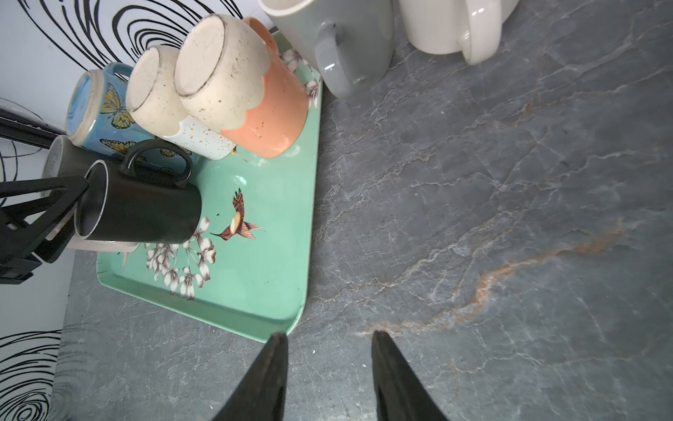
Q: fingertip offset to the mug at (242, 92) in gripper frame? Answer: Left: 7.0 centimeters, up: 8.2 centimeters and forward: 13.9 centimeters.
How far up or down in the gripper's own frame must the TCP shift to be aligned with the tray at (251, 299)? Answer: Down: 10.0 centimeters.
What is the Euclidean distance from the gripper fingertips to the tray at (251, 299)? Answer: Approximately 17.7 centimeters.
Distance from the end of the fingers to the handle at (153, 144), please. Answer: Approximately 28.1 centimeters.
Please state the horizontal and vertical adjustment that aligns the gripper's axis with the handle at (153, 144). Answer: Left: 19.7 centimeters and up: 3.3 centimeters.
